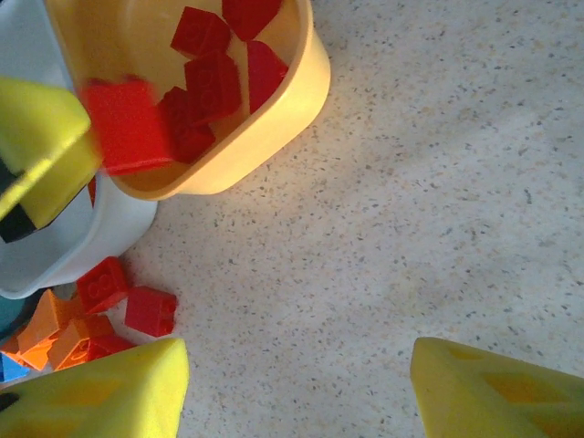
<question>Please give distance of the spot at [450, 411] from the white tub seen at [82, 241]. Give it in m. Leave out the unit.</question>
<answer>0.245</answer>
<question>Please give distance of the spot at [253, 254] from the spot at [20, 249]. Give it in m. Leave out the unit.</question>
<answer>0.228</answer>
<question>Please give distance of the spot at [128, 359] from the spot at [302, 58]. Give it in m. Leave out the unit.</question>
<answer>0.151</answer>
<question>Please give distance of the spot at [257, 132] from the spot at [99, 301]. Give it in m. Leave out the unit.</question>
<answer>0.209</answer>
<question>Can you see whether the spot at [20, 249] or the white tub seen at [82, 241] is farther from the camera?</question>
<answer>spot at [20, 249]</answer>
